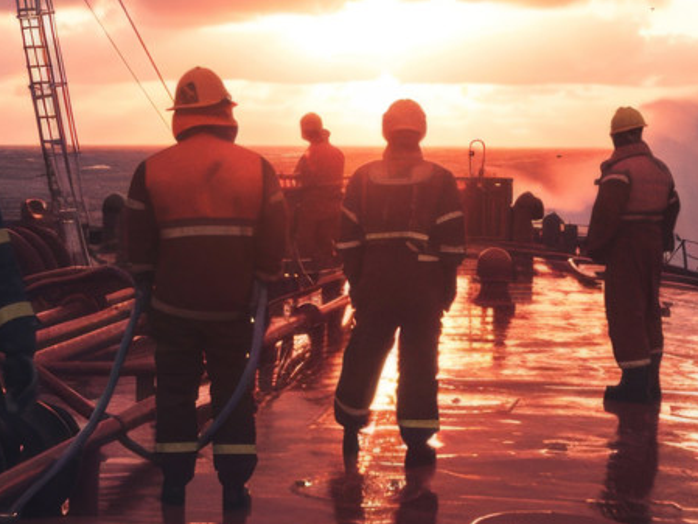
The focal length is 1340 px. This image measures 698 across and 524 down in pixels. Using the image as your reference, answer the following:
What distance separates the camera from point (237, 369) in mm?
6594

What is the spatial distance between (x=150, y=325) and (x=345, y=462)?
1.77 m

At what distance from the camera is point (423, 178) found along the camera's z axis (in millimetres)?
7540

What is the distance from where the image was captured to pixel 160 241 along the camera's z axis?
6455 mm

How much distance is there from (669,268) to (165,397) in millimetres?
20781

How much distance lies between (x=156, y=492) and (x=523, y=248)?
18429 mm

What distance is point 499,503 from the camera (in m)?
6.91

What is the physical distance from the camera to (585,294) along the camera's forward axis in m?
18.2

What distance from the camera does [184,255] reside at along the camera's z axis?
638cm

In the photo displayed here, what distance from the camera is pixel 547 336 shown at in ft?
45.3

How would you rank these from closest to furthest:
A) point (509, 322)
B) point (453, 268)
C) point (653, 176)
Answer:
point (453, 268) → point (653, 176) → point (509, 322)

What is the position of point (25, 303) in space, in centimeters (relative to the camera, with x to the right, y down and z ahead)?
(-112, 14, 468)

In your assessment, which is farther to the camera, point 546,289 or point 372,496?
point 546,289

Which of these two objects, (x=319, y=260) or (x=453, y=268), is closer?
(x=453, y=268)

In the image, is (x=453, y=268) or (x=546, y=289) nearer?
(x=453, y=268)

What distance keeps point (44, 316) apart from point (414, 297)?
5.63m

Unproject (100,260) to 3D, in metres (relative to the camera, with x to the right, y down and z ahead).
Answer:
(-7.25, -0.05, 39.39)

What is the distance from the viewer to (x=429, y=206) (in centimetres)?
754

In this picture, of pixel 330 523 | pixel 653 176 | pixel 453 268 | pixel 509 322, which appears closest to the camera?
pixel 330 523

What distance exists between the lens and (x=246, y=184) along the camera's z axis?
6388 mm

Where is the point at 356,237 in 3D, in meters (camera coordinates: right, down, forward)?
(0.05, -0.14, 7.70)

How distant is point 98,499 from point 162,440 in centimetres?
70

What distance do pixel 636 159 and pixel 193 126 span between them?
3921 mm
